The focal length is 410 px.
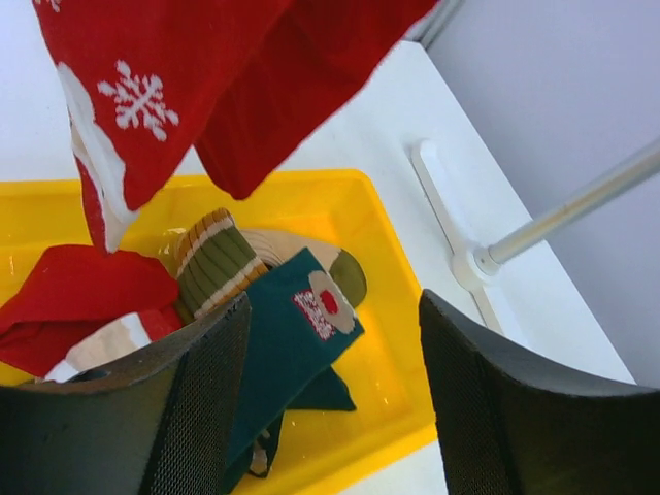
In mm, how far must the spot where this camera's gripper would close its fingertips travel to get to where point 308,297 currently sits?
161

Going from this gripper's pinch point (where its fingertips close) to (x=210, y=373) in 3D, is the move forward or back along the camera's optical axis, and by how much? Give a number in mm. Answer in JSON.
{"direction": "back", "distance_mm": 47}

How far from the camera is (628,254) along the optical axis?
575 millimetres

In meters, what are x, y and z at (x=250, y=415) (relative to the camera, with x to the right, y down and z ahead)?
(-0.058, 0.112, 0.272)

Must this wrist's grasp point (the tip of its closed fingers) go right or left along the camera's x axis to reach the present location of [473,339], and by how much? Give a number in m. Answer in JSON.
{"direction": "right", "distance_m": 0.034}

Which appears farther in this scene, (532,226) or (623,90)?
(623,90)

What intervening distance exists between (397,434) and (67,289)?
0.25 meters

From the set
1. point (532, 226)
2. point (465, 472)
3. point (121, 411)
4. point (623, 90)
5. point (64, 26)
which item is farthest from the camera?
point (623, 90)

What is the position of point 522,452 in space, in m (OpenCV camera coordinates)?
(0.030, 0.033, 0.065)

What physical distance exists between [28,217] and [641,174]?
0.46 meters

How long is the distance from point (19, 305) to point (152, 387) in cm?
21.4

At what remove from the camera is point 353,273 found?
40.2 cm

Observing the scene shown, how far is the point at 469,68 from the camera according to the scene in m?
0.71

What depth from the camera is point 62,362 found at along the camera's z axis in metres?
0.22

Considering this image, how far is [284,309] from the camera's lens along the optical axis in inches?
11.42

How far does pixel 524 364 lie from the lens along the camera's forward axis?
3.17 inches

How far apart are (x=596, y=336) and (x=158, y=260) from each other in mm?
561

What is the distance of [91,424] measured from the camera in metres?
0.05

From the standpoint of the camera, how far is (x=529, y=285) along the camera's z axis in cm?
53.6

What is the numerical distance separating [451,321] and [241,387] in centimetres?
20.3

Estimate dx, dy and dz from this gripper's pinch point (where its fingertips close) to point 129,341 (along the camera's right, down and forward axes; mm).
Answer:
(-115, 34, 78)

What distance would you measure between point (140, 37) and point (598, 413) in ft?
0.43

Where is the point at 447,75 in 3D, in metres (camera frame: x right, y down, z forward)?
(0.208, -0.324, 0.752)

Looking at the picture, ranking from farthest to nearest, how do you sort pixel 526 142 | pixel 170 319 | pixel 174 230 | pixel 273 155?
pixel 526 142 > pixel 174 230 > pixel 170 319 > pixel 273 155

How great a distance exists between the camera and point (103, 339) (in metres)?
0.23

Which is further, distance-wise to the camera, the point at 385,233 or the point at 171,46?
the point at 385,233

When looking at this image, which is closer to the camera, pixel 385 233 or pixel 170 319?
pixel 170 319
